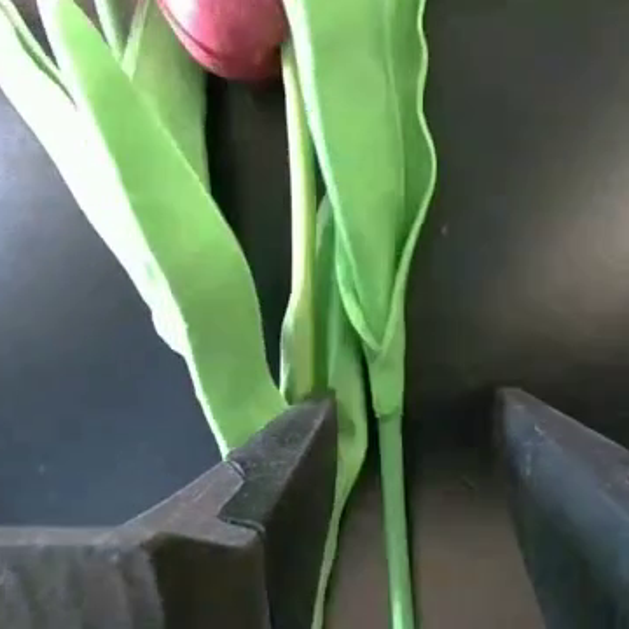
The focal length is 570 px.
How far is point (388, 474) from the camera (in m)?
0.112
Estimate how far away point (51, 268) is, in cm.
12.6
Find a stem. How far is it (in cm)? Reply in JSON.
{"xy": [388, 421], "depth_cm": 11.1}
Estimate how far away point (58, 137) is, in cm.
11.1
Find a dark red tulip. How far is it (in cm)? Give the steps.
Position in the image: (233, 32)
Endpoints: (179, 40), (283, 40)
Span in pixels = 283 − 179 = 104 px
True span ≈ 1.9 cm
Distance = focal length × true span ÷ span in pixels = 570 × 1.9 ÷ 104 = 10.4 cm
